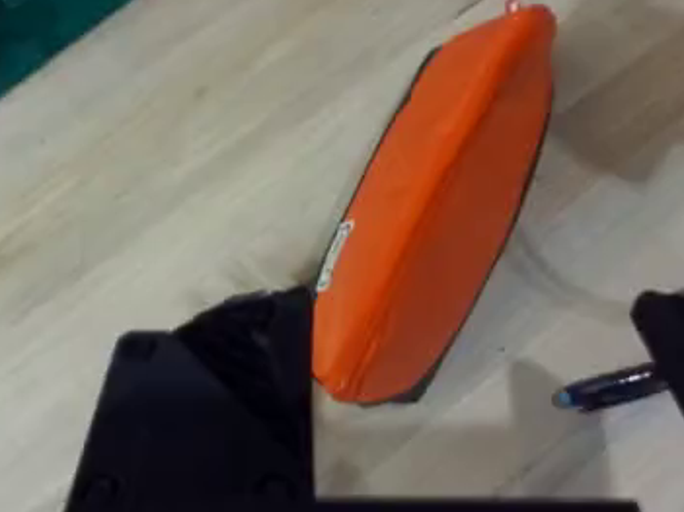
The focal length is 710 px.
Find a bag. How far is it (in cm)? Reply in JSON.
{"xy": [445, 187], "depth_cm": 31.3}
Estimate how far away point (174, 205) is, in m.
0.42
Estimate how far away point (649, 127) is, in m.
0.42
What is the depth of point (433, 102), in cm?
34.3
